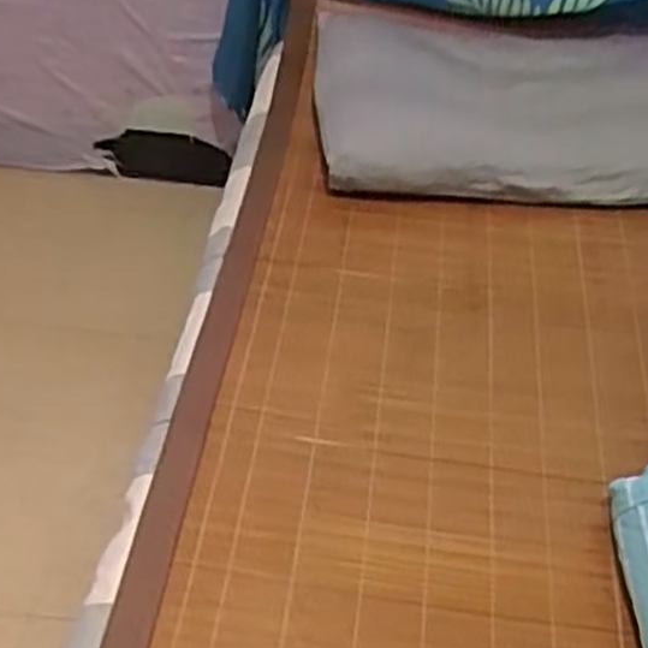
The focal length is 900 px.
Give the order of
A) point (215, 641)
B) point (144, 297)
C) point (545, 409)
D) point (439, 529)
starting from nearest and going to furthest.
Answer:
point (215, 641) → point (439, 529) → point (545, 409) → point (144, 297)

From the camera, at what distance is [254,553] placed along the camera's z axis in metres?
0.870

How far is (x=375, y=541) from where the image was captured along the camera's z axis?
88.9cm

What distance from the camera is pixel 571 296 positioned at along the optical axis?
48.05 inches

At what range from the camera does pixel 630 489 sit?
90.0 cm

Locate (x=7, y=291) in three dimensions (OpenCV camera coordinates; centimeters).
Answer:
(-66.5, -6.3, 193.5)

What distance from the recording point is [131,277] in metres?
1.879

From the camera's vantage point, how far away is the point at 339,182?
1.328 metres

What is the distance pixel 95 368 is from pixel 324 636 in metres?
1.040

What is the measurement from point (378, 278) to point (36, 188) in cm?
120.0

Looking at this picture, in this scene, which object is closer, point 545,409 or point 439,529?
point 439,529

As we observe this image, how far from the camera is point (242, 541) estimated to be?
0.879 meters

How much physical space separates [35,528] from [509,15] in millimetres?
1153

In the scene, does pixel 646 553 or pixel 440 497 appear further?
pixel 440 497

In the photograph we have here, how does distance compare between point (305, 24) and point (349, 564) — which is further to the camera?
point (305, 24)

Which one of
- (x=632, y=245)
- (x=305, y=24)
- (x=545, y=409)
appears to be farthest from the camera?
(x=305, y=24)

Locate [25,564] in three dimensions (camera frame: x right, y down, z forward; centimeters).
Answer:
(-46.0, 37.1, 135.8)

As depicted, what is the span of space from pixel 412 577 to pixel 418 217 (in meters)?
0.612

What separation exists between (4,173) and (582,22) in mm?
1328

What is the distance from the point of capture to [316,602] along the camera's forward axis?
83.4 centimetres

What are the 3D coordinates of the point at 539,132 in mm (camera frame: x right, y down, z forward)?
(320, -278, 1380)

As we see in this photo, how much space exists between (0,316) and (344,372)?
106.8 centimetres

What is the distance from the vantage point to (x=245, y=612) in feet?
2.695
